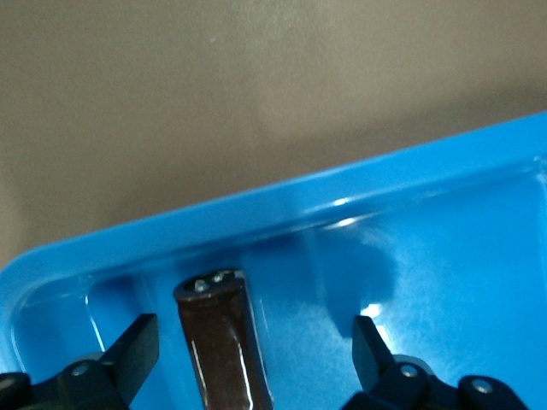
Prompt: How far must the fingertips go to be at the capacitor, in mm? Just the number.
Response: 42

